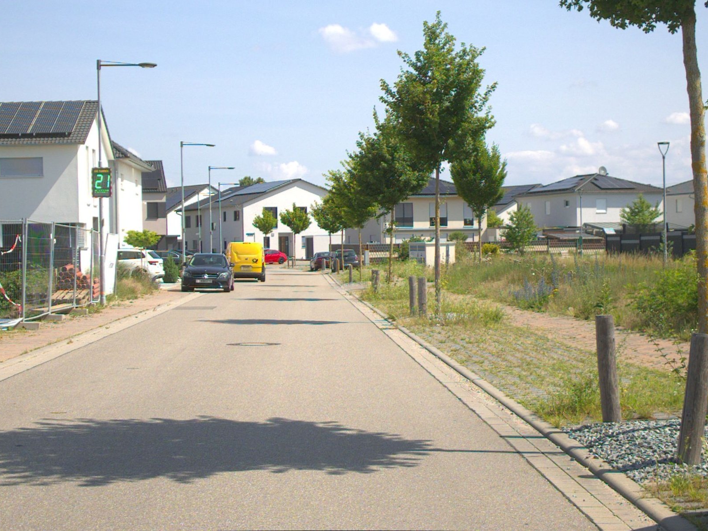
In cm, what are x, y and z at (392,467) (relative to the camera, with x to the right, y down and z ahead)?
(25, 133, 1006)

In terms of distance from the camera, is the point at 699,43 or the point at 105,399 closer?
the point at 699,43

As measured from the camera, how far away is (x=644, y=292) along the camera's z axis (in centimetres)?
2951

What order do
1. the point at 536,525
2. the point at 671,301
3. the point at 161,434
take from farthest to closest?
the point at 671,301, the point at 161,434, the point at 536,525

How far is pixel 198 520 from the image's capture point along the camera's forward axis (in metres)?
8.22

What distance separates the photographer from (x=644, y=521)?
325 inches

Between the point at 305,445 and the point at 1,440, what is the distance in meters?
2.32

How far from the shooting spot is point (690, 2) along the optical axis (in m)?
10.6

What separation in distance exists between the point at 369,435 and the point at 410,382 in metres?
4.81

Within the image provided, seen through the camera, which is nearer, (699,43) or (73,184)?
(699,43)

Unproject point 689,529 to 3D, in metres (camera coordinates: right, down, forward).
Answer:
(1.73, 1.35, 7.85)

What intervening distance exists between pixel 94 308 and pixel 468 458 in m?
24.8

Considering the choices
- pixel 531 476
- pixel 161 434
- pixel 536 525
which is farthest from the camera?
pixel 161 434

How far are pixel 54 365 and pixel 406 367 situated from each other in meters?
4.35

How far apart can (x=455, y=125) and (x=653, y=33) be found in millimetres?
19955

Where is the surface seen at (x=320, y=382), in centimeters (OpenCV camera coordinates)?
(-37, 127, 1655)

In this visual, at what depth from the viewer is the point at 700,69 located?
10393mm

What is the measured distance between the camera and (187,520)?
823 cm

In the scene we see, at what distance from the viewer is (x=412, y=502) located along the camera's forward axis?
8.84 meters

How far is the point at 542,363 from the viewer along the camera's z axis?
18.1m

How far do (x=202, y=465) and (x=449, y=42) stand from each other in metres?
21.8

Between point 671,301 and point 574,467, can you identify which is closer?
point 574,467

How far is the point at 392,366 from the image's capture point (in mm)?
18893
